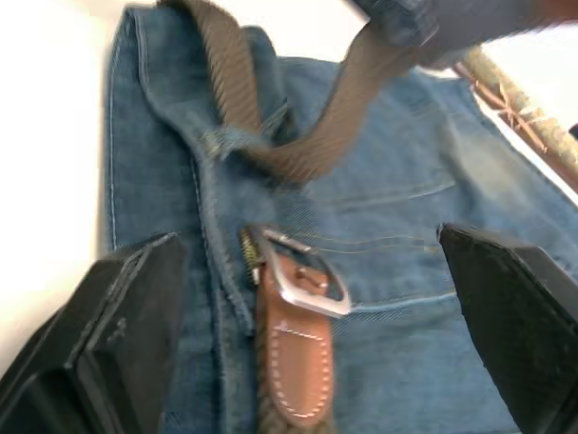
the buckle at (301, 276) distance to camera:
133 mm
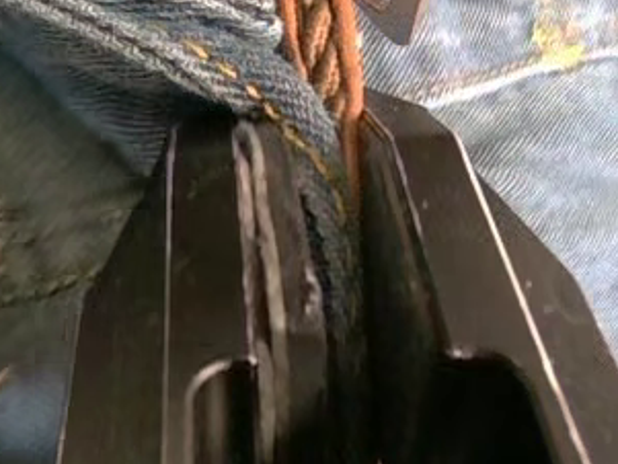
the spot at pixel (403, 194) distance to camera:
71 mm
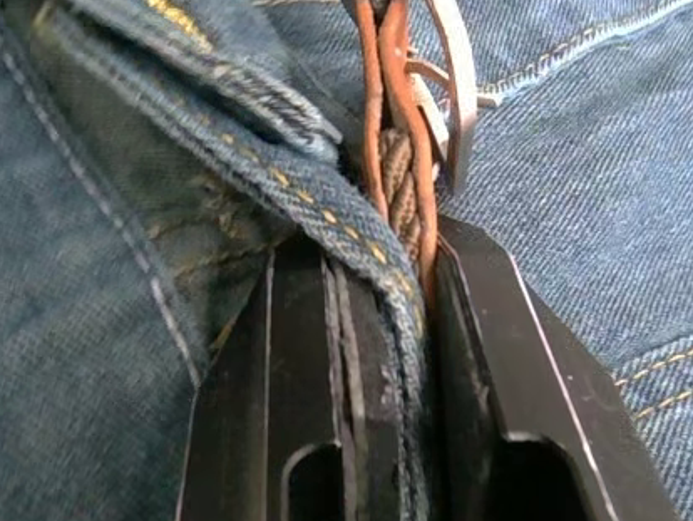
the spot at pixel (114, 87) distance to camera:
93 mm
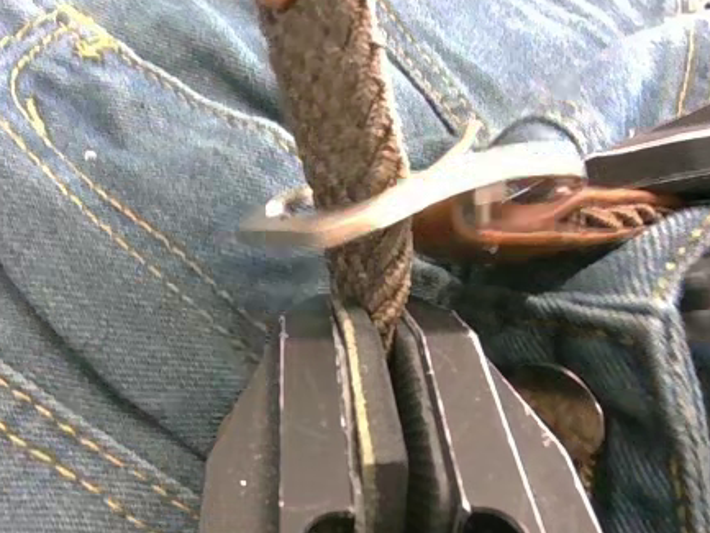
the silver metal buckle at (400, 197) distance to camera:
72 mm
